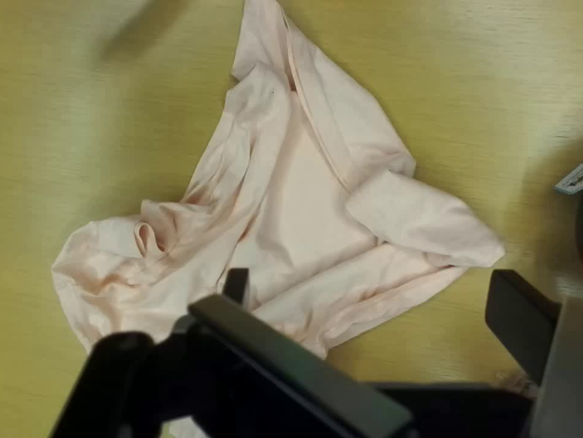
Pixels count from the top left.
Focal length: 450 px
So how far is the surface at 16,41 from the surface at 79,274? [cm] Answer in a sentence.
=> The distance separating the surface at 16,41 and the surface at 79,274 is roughly 26.0 centimetres.
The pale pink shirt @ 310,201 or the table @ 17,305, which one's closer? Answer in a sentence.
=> When the table @ 17,305 and the pale pink shirt @ 310,201 are compared by distance to the camera, the closer is the pale pink shirt.
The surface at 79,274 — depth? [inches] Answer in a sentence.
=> Relative to the camera, the surface at 79,274 sits at a depth of 19.7 inches.
